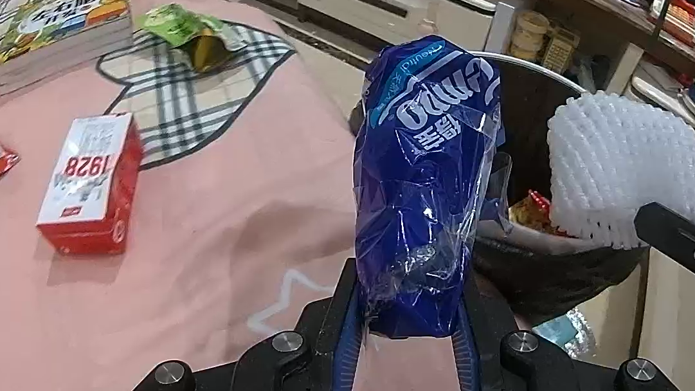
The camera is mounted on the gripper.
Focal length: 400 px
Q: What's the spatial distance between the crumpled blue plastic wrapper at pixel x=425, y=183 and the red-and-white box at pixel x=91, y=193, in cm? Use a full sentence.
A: The vector from the crumpled blue plastic wrapper at pixel x=425, y=183 to the red-and-white box at pixel x=91, y=193 has a length of 17.7 centimeters.
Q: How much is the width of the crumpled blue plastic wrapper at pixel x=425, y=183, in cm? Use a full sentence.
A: To grasp the crumpled blue plastic wrapper at pixel x=425, y=183, the gripper must open about 3.9 centimeters.
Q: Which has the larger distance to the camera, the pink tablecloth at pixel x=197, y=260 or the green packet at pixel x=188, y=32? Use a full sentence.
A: From the camera's viewpoint, the farther of the pink tablecloth at pixel x=197, y=260 and the green packet at pixel x=188, y=32 is the green packet.
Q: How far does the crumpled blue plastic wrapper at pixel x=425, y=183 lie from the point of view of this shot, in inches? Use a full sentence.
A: The distance from the camera to the crumpled blue plastic wrapper at pixel x=425, y=183 is 4.2 inches.
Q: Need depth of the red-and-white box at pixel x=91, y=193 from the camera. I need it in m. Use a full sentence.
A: In camera coordinates, the red-and-white box at pixel x=91, y=193 has a depth of 0.160 meters.
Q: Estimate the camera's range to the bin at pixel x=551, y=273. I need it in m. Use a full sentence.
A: The camera is separated from the bin at pixel x=551, y=273 by 0.193 meters.
